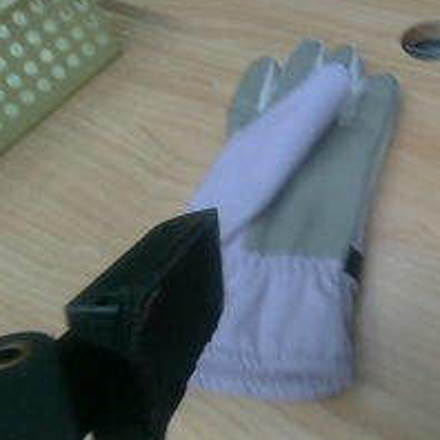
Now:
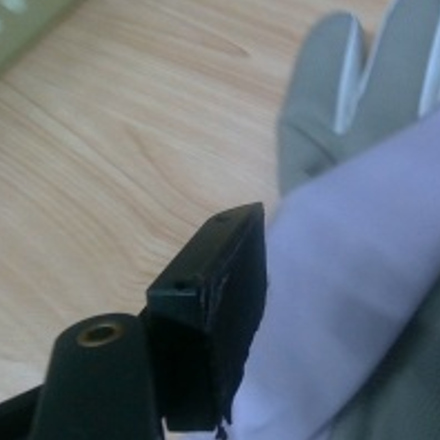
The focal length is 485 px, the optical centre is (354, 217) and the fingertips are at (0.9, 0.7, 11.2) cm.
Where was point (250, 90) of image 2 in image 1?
[214, 102]
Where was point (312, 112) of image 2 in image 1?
[246, 103]
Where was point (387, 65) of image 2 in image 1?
[289, 79]
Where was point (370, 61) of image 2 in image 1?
[279, 78]
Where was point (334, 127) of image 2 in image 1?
[258, 108]
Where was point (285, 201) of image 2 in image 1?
[227, 142]
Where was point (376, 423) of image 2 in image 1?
[271, 225]
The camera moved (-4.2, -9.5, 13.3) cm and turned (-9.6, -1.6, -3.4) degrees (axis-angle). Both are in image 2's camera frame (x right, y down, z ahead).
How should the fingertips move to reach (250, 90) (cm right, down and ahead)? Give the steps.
Match in image 1: (214, 102)
Lens distortion: small
With the camera's turn undone = (214, 102) rotated by (9.6, 1.6, 3.4) degrees = (231, 5)
Parallax in y = 5 - 90 = -85 px
Pixels from centre = 5 - 217 = -212 px
Depth = (focal length × move down - pixels from centre × move ahead) / parallax = (485 × (-9.5) - (-212) × 13.3) / (-85) = (-4607.5 - (-2819.6)) / (-85) = -1787.9 / (-85) = 21.0 cm
Right of the camera = (x - centre x) × depth / focal length = (250 - 354) × 21.0 / 485 = -4.5 cm
Down from the camera = (y - centre y) × depth / focal length = (90 - 217) × 21.0 / 485 = -5.5 cm
Offset = (right, down, depth) - fingertips = (-4.5, -5.5, 21.0) - (0.9, 0.7, 11.2) = (-5.4, -6.2, 9.8) cm
Would the fingertips close on that exact spot? no
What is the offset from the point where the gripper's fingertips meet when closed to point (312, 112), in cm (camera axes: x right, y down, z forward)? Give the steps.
Match in image 1: (246, 103)
Lens distortion: small
With the camera's turn undone = (246, 103) rotated by (9.6, 1.6, 3.4) degrees = (264, 8)
Parallax in y = 8 - 112 = -104 px
Pixels from centre = 8 - 217 = -209 px
Depth = (focal length × move down - pixels from centre × move ahead) / parallax = (485 × (-9.5) - (-209) × 13.3) / (-104) = (-4607.5 - (-2779.7)) / (-104) = -1827.8 / (-104) = 17.6 cm
Right of the camera = (x - centre x) × depth / focal length = (312 - 354) × 17.6 / 485 = -1.5 cm
Down from the camera = (y - centre y) × depth / focal length = (112 - 217) × 17.6 / 485 = -3.8 cm
Offset = (right, down, depth) - fingertips = (-1.5, -3.8, 17.6) - (0.9, 0.7, 11.2) = (-2.4, -4.5, 6.4) cm
Would the fingertips close on that exact spot? no
